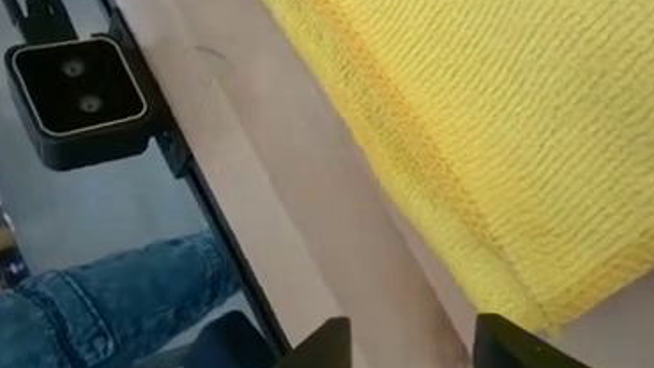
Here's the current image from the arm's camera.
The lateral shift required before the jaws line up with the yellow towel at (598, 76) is 34 millimetres right.
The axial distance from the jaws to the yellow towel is 14 millimetres.
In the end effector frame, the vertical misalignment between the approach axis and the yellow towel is 47 millimetres up.
